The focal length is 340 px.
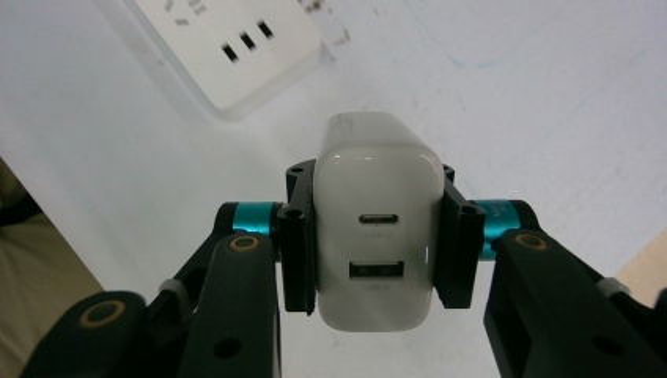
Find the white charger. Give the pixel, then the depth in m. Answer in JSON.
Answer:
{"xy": [376, 229], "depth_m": 0.089}

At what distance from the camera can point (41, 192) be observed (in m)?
0.225

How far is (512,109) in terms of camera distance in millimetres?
269

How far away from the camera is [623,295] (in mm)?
66

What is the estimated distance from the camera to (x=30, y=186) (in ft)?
0.738

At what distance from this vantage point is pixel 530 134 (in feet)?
0.882

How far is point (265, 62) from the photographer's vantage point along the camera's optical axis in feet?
0.722

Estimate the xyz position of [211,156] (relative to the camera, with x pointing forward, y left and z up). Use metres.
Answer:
(0.240, 0.085, 0.022)

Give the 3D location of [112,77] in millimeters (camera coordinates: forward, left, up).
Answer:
(236, 153, 77)

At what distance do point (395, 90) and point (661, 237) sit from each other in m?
0.246

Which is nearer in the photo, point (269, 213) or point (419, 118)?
point (269, 213)

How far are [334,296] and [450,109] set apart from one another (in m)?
0.211

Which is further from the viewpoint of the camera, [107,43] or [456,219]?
[107,43]

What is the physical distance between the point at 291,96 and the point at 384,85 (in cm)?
7.0

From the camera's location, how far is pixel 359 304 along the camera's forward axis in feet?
0.315

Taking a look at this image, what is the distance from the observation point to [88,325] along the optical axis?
0.054 meters

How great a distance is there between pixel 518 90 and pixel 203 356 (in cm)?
29.6

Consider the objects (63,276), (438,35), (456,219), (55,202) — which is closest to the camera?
(456,219)
